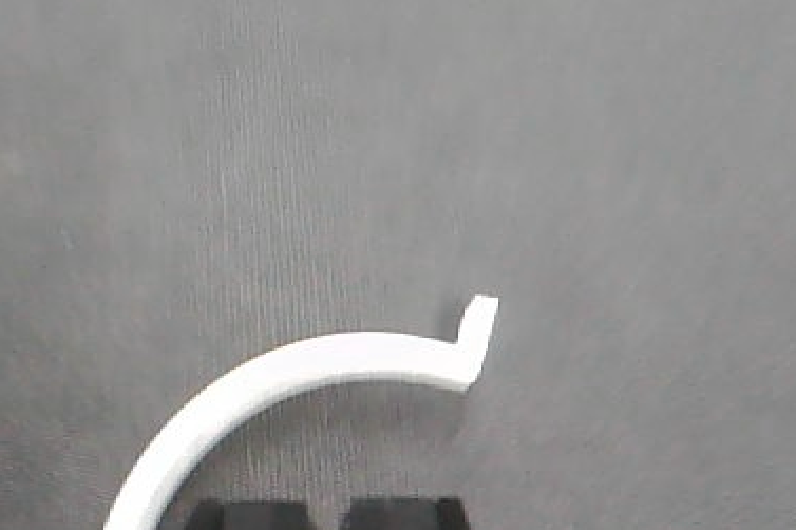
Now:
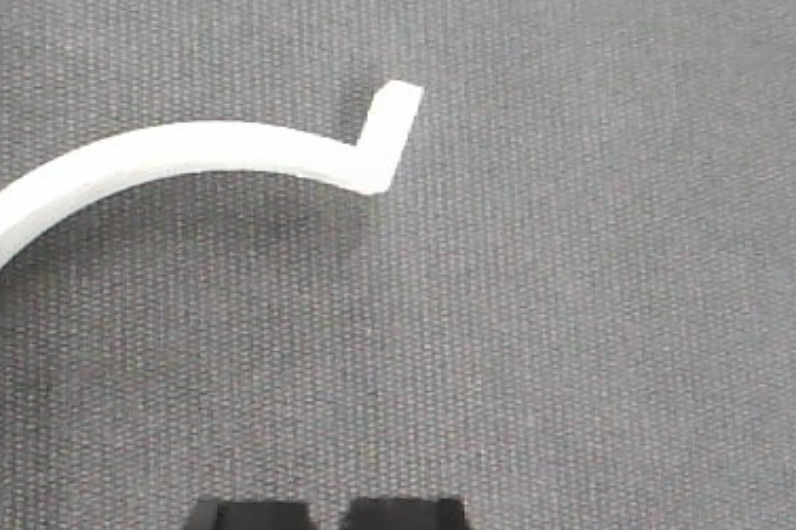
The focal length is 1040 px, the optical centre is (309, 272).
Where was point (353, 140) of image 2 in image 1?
[451, 340]
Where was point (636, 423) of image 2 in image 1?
out of view
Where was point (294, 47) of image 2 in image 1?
[401, 286]
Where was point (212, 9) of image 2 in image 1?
[340, 265]
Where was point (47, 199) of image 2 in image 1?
[233, 400]
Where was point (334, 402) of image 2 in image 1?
out of view
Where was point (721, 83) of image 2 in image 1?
[734, 288]
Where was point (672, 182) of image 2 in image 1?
[707, 365]
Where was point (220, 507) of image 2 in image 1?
on the gripper
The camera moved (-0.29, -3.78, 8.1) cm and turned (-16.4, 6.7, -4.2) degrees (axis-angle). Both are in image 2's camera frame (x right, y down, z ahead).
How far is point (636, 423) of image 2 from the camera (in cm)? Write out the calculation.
Same point in image 1: out of view, so can't triangulate
Depth by eye ≈ 25.3 cm
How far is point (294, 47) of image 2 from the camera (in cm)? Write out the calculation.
Same point in image 1: (401, 286)
Lens distortion: small
Without the rotation = (401, 286) rotated by (16.4, -6.7, 4.2) degrees = (289, -16)
Shift in y = -16 − 47 = -63 px
Pixels from centre = -16 − 272 = -288 px
Depth = (focal length × move down − pixels from centre × move ahead) / shift = (1040 × (-3.78) − (-288) × 8.1) / (-63) = (-3931.2 − (-2332.8)) / (-63) = -1598.4 / (-63) = 25.4 cm
